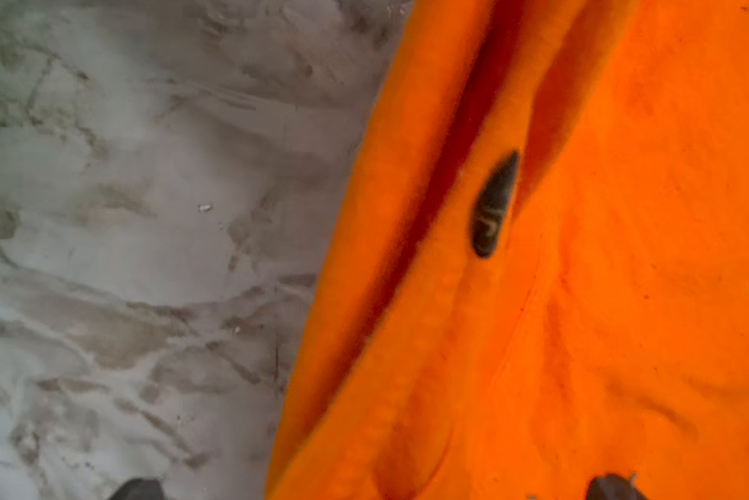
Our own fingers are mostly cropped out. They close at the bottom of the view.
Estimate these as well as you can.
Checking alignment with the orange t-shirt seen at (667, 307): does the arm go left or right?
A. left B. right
B
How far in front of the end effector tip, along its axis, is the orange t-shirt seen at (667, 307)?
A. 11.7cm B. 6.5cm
B
